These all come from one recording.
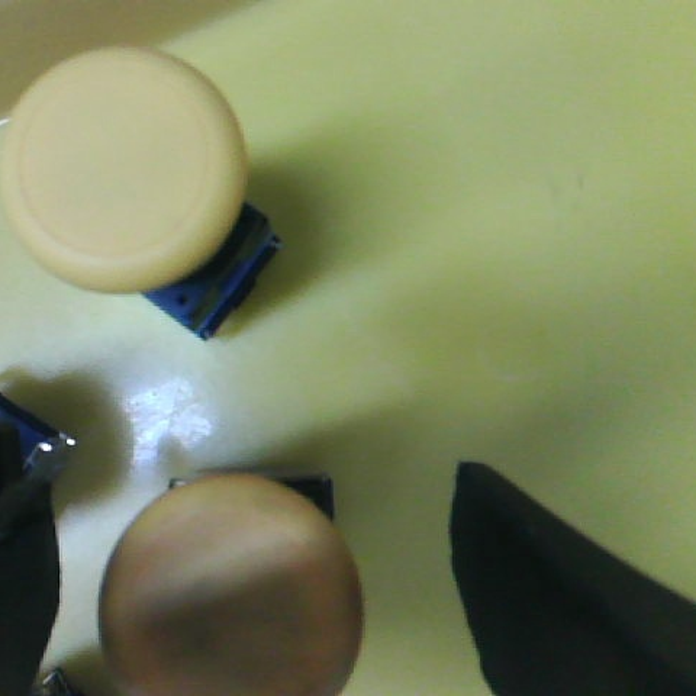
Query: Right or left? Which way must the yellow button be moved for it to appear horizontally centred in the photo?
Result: right
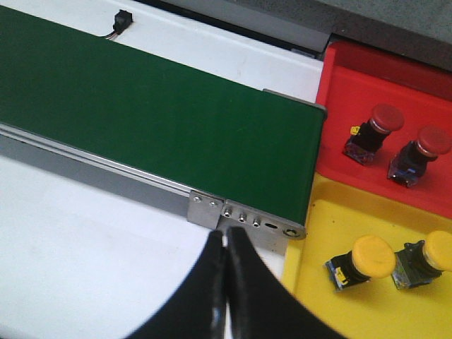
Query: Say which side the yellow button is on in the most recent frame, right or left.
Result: right
